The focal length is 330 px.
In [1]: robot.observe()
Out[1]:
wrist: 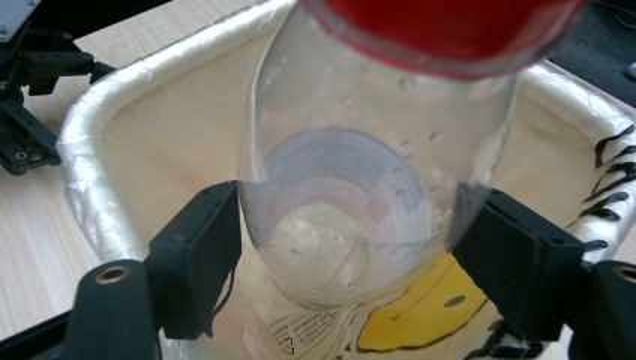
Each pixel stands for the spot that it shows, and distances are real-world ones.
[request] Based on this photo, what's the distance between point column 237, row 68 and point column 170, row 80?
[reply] About 3.4 centimetres apart.
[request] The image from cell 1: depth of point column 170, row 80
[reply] The camera is 13.9 centimetres from point column 170, row 80.
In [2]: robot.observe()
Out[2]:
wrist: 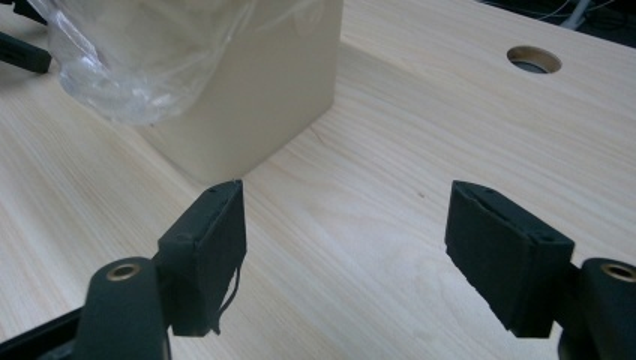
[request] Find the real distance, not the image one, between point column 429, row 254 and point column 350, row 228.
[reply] Roughly 5.0 centimetres.
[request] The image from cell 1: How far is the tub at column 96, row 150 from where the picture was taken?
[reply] The tub at column 96, row 150 sits about 11.1 centimetres away.
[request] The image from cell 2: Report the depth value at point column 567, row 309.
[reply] Around 6.5 centimetres.
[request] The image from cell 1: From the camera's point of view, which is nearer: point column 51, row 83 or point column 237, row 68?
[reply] The nearer one is point column 237, row 68.
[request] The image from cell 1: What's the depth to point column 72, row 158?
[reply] About 10.6 centimetres from the camera.
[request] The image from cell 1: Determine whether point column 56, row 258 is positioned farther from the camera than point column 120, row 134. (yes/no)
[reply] Yes.
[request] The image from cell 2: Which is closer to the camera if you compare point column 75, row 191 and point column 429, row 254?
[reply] It looks like point column 429, row 254 is nearer.
